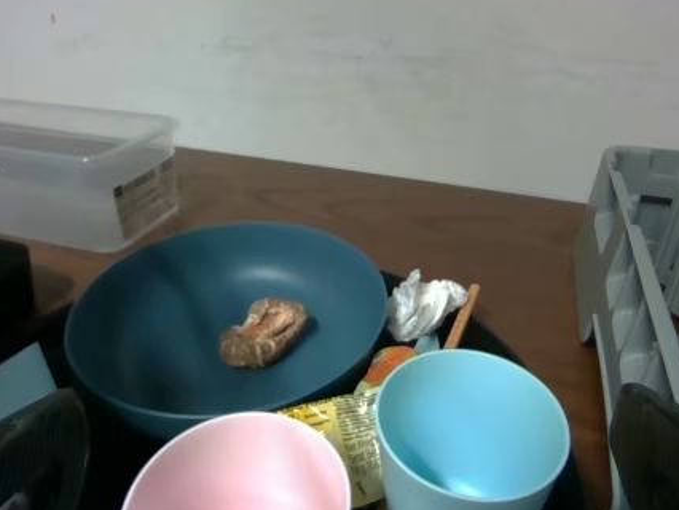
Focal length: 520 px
How far is it, along the gripper's heading, from the fingertips to the pink cup? 8.1 cm
How distant is the blue plate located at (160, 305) from the gripper fingertips? 32.1 cm
what correction lines the end effector up with the pink cup? horizontal and vertical 4.3 cm left; 10.4 cm down
